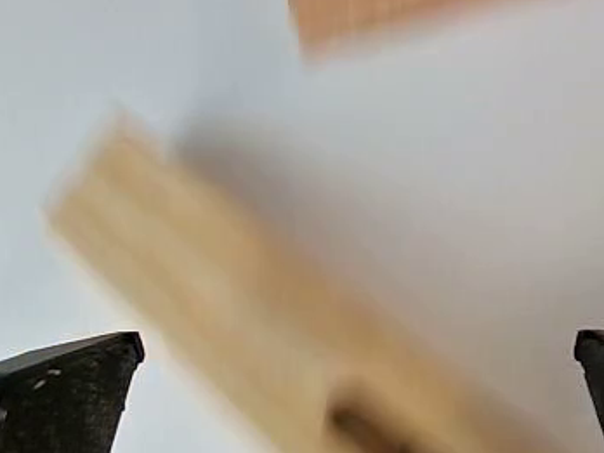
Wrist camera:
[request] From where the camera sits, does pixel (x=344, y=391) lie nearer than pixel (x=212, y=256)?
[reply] yes
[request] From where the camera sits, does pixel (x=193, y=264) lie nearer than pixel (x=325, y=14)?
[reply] yes
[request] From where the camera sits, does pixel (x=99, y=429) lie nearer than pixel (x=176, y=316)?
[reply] yes
